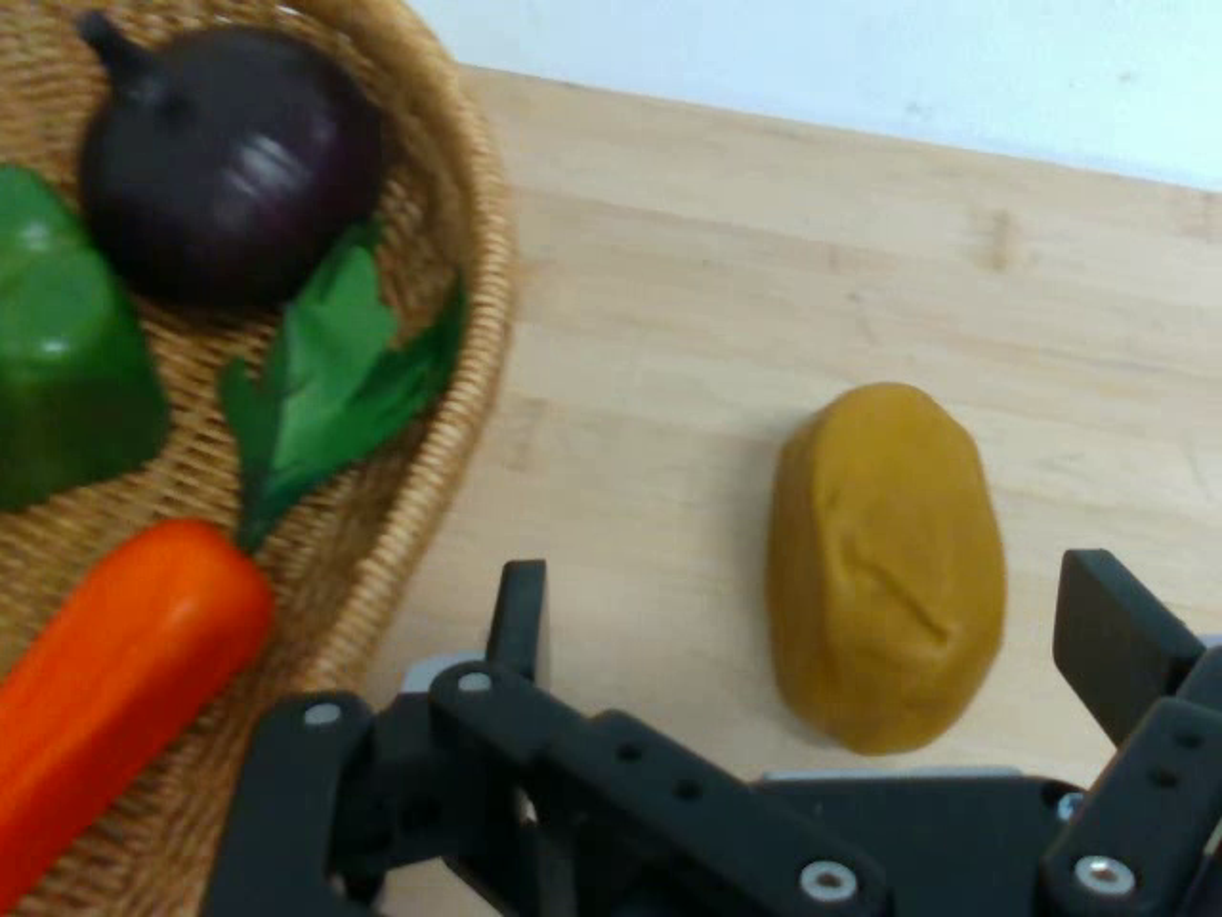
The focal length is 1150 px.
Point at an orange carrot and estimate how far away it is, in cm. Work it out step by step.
Location: (121, 671)
Edge pixels: (31, 646), (150, 762)
Size in pixels = sqrt((150 - 31)**2 + (762 - 646)**2) = 166 px
Actual size ~ 3.9 cm
Distance = focal length * actual size / size in pixels = 1150 * 3.9 / 166 = 27.0 cm
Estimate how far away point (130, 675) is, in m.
0.269
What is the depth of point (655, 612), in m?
0.321
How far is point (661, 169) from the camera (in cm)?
39.5
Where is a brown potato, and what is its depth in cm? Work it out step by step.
Location: (886, 566)
Edge pixels: (885, 383), (885, 753)
Size in pixels = 753 - 383 = 370 px
Actual size ~ 9.6 cm
Distance = focal length * actual size / size in pixels = 1150 * 9.6 / 370 = 29.8 cm
